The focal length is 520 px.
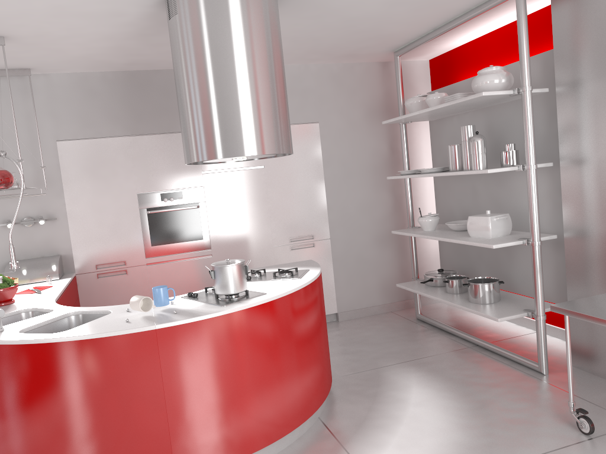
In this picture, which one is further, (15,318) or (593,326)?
(593,326)

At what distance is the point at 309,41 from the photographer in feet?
14.1

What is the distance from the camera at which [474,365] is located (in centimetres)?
389

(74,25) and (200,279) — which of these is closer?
(74,25)

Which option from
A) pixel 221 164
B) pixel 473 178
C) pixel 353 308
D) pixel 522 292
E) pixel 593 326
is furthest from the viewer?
pixel 353 308

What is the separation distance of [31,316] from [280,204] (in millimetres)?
2523

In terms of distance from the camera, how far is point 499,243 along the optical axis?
3590mm

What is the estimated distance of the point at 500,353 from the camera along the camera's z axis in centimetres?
399

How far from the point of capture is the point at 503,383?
11.5 feet

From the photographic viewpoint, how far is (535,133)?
382 centimetres

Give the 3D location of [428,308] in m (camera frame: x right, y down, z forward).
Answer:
(1.32, 0.86, 5.55)

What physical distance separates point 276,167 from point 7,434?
3.22 meters

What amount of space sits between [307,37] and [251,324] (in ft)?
8.10

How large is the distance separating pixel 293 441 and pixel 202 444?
63 cm

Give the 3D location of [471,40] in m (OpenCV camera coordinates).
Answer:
(1.56, -1.72, 4.84)

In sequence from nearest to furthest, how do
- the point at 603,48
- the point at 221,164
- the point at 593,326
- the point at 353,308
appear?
the point at 603,48, the point at 593,326, the point at 221,164, the point at 353,308

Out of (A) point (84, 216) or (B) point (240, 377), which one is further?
(A) point (84, 216)

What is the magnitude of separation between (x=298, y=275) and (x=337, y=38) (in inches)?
82.0

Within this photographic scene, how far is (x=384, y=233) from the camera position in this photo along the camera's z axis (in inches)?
217

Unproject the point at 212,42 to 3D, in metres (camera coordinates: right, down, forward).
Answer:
(-0.48, -0.97, 2.77)

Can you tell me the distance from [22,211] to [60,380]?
249 centimetres

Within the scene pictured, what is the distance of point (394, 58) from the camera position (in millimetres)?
4945

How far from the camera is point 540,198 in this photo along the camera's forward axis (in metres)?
3.86
